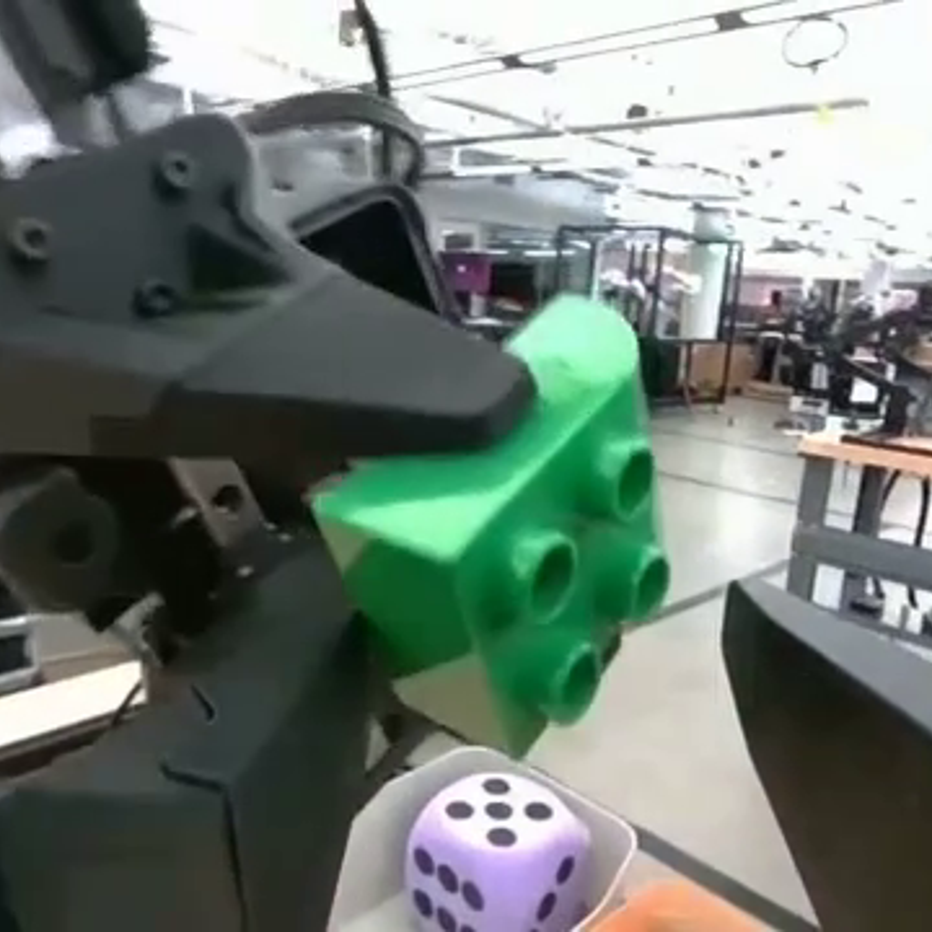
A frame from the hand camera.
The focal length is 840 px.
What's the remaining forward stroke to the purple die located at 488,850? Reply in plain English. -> Depth-wise, along the approach, the purple die located at 488,850 lies in front of the fingers by 256 millimetres.
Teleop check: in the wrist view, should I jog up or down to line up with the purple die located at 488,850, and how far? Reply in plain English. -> The end-effector-frame vertical offset from the gripper line to the purple die located at 488,850 comes out to 297 millimetres down.
